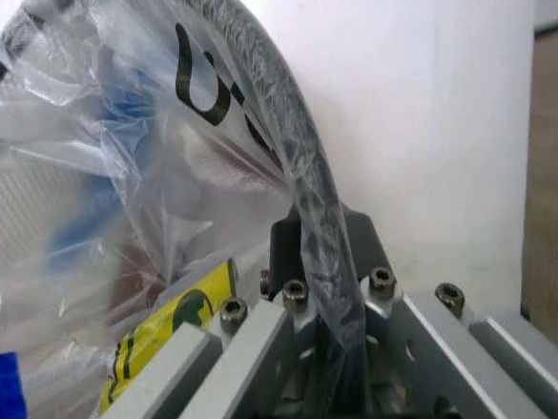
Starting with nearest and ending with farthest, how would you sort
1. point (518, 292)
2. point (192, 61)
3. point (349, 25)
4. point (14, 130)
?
point (192, 61) → point (14, 130) → point (349, 25) → point (518, 292)

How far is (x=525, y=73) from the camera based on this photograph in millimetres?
403

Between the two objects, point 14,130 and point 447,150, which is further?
point 447,150

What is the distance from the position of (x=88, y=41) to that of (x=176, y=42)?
47mm

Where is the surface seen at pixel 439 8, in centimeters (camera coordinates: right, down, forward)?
(20.4, -19.2, 38.7)

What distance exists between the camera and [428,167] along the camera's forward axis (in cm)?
44.9

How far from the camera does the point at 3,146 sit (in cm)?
16.0

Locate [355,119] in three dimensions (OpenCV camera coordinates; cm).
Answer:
(10.8, -9.5, 43.5)

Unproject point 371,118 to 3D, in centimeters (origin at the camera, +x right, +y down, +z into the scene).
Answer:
(13.0, -9.6, 43.3)

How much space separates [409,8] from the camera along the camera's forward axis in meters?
0.39

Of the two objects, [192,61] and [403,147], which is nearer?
[192,61]

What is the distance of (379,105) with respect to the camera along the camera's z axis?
1.401 ft

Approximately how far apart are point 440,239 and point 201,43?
0.47m

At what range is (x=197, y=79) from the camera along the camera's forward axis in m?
0.14

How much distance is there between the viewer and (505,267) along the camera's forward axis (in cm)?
49.0

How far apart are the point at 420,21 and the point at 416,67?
4.2 centimetres

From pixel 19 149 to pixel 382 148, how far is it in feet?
1.33

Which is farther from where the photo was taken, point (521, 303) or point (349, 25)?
point (521, 303)

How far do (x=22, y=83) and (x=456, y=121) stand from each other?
468 millimetres

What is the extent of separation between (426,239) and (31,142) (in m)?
0.49

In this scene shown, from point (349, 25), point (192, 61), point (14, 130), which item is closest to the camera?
point (192, 61)

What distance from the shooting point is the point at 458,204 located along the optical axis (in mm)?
463

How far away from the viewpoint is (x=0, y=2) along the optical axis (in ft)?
1.37
